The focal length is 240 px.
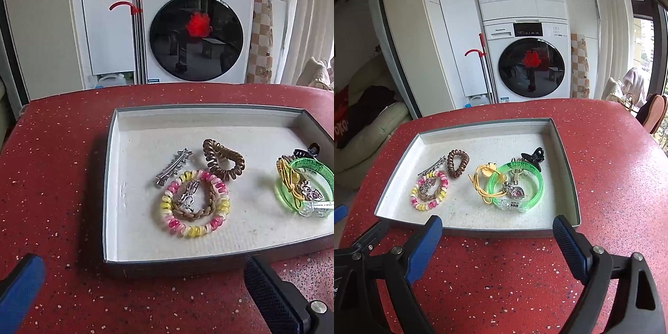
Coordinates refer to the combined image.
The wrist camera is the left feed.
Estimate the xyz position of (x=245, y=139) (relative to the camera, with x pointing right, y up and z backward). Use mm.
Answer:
(106, 38, -310)

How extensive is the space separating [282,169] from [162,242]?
0.151m

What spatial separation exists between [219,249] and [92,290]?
11.1cm

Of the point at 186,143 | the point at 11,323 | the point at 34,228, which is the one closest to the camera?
the point at 11,323

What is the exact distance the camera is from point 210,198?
0.732 ft

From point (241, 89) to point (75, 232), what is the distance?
1.305ft

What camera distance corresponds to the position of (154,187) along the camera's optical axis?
243 millimetres

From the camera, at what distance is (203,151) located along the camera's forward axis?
0.286 meters

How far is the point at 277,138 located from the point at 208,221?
0.182m

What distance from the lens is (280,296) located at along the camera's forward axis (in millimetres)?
73

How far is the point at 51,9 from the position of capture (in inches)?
25.77

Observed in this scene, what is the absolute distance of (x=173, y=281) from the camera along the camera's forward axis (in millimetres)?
173

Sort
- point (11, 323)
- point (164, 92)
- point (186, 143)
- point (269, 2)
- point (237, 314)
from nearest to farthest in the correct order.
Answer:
point (11, 323), point (237, 314), point (186, 143), point (164, 92), point (269, 2)

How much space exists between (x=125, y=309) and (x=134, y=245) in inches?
2.22

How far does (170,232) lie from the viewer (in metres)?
0.204

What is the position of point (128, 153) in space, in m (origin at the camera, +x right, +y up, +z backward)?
(-0.046, 0.017, -0.284)

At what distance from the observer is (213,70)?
1.225 metres

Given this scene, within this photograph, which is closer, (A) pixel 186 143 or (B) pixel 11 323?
(B) pixel 11 323

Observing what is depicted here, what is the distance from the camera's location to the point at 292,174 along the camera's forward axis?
0.236m

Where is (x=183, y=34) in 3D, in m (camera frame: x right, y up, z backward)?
(0.096, 0.668, -1.067)

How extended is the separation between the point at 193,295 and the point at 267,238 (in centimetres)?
8.7

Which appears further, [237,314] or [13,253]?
[13,253]

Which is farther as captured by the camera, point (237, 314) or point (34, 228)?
point (34, 228)
